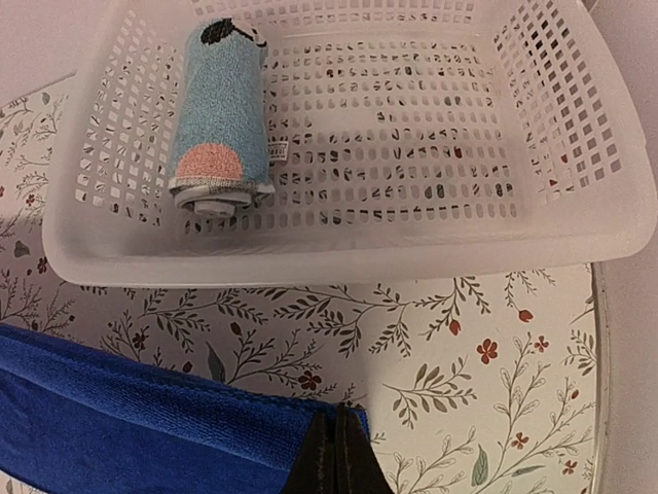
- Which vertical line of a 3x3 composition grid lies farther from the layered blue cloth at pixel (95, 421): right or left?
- right
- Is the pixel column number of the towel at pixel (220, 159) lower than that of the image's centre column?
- yes
